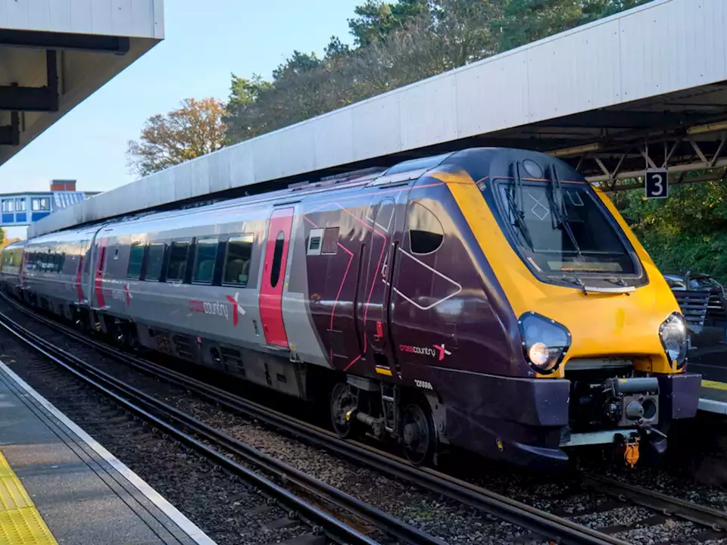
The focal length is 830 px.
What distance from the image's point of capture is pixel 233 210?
12434 mm

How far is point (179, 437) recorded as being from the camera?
1018 cm

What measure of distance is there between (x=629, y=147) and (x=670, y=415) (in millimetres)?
8201

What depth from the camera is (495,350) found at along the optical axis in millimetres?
6719

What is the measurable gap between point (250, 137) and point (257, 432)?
40.7m

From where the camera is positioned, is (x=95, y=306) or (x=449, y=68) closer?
(x=95, y=306)

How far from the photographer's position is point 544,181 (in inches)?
315

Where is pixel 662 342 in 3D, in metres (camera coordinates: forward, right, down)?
(7.13, 2.58, 0.60)

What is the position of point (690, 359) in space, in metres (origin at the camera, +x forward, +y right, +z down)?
(11.92, 4.72, 1.25)

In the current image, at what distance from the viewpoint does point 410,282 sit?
25.6ft

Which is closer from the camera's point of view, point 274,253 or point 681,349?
point 681,349

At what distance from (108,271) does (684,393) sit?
1427 centimetres

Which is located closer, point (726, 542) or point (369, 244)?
point (726, 542)

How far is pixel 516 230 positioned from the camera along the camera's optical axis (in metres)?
7.41

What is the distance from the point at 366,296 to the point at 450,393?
161 cm

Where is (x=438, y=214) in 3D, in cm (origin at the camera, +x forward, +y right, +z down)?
(755, 68, -53)

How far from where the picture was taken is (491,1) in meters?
38.6

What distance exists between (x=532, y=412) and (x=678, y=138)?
8126 mm

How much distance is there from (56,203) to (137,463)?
62.8 m

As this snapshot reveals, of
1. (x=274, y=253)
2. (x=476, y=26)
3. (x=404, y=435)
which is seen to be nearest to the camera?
(x=404, y=435)

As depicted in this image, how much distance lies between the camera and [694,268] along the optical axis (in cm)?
2677

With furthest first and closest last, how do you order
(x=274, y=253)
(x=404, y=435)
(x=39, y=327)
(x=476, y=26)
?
(x=476, y=26) > (x=39, y=327) > (x=274, y=253) > (x=404, y=435)

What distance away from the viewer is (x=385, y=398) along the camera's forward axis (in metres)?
8.40
